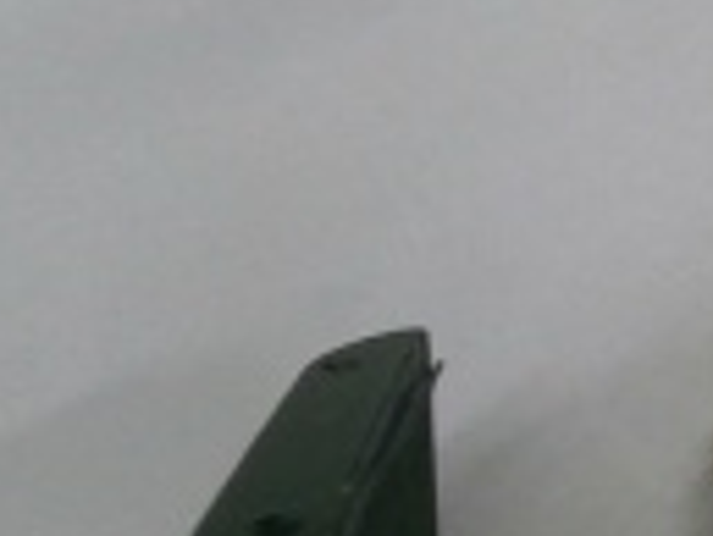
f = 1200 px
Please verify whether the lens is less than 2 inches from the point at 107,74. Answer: No
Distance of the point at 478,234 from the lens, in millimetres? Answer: 135 millimetres
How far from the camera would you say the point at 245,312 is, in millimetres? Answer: 130 millimetres
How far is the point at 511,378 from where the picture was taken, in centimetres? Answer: 12.7 centimetres
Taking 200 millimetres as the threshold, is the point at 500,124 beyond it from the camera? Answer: No
